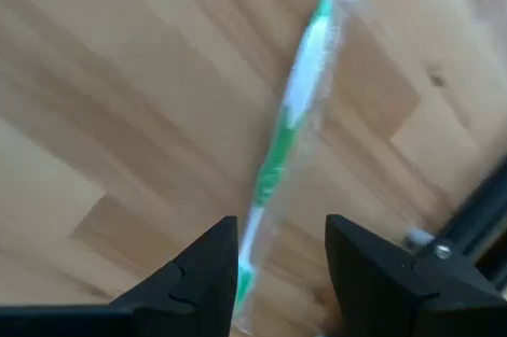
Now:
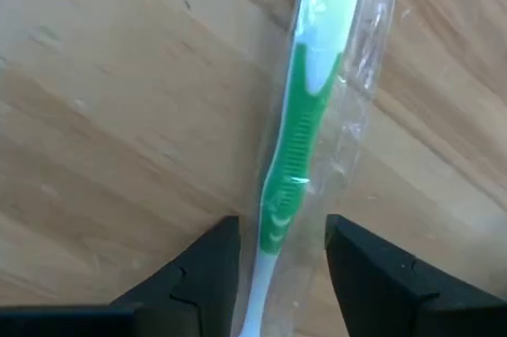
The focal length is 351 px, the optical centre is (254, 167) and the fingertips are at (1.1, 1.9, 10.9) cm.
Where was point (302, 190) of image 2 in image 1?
[280, 173]
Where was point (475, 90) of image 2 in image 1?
[370, 136]
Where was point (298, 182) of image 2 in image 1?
[278, 169]
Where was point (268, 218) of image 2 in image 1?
[260, 187]
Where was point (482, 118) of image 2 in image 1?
[374, 151]
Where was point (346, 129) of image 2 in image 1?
[302, 146]
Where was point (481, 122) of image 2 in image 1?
[373, 152]
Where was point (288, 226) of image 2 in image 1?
[270, 193]
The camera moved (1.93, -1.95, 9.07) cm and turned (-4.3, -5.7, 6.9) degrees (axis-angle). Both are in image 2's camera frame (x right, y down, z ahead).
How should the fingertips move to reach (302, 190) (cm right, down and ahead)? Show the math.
Same point in image 1: (280, 173)
Lens distortion: small
With the camera's turn undone = (280, 173) rotated by (4.3, 5.7, -6.9) degrees = (314, 141)
Shift in y = 141 - 190 = -49 px
Pixels from centre = 141 - 167 = -26 px
Depth = (focal length * move down - pixels from centre * move ahead) / shift = (351 * (-1.95) - (-26) * 9.07) / (-49) = (-684.45 - (-235.82)) / (-49) = -448.63 / (-49) = 9.2 cm
Right of the camera = (x - centre x) * depth / focal length = (302 - 254) * 9.2 / 351 = 1.3 cm
Down from the camera = (y - centre y) * depth / focal length = (190 - 167) * 9.2 / 351 = 0.6 cm
Offset = (right, down, depth) - fingertips = (1.3, 0.6, 9.2) - (1.1, 1.9, 10.9) = (0.2, -1.3, -1.7) cm
If I closed now, would that point be between the fingertips? no
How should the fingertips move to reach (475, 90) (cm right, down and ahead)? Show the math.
Same point in image 1: (370, 136)
Lens distortion: small
With the camera's turn undone = (370, 136) rotated by (4.3, 5.7, -6.9) degrees = (405, 91)
Shift in x = 405 - 475 = -70 px
Pixels from centre = 405 - 254 = 151 px
Depth = (focal length * move right - pixels from centre * move ahead) / shift = (351 * 1.93 - 151 * 9.07) / (-70) = (677.43 - 1369.57) / (-70) = -692.14 / (-70) = 9.9 cm
Right of the camera = (x - centre x) * depth / focal length = (475 - 254) * 9.9 / 351 = 6.2 cm
Down from the camera = (y - centre y) * depth / focal length = (90 - 167) * 9.9 / 351 = -2.2 cm
Offset = (right, down, depth) - fingertips = (6.2, -2.2, 9.9) - (1.1, 1.9, 10.9) = (5.1, -4.1, -1.0) cm
If I closed now, would that point be between the fingertips? no
